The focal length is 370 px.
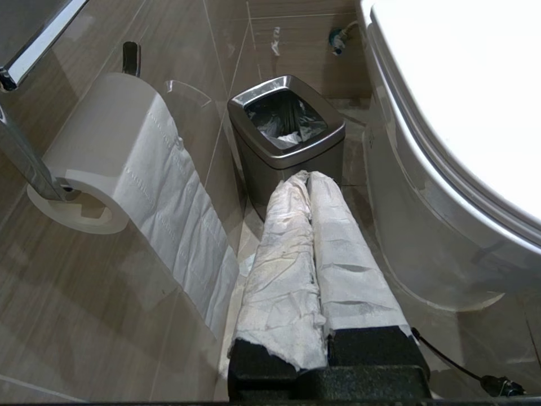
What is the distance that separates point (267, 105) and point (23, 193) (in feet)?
2.053

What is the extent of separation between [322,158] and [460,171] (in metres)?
0.324

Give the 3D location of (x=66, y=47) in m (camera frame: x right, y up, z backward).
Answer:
(-0.167, 0.128, -0.299)

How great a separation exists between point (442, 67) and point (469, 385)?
21.84 inches

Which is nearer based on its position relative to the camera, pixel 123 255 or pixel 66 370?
pixel 66 370

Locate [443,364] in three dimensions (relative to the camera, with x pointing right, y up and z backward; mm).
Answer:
(326, -305, -677)

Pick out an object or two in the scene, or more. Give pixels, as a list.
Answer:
- toilet bowl (416, 237)

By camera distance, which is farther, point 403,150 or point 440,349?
point 440,349

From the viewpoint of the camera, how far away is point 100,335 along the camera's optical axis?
0.353 m

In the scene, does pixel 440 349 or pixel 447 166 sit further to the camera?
pixel 440 349

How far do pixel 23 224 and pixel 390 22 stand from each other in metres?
0.562

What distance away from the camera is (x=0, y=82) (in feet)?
0.419

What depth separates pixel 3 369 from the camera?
0.244m

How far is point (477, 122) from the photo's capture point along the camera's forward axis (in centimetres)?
42.8

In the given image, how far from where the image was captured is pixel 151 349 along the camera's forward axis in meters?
0.461

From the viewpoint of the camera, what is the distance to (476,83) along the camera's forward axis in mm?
465

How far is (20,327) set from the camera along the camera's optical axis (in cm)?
25.8

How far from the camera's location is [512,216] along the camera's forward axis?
363 millimetres
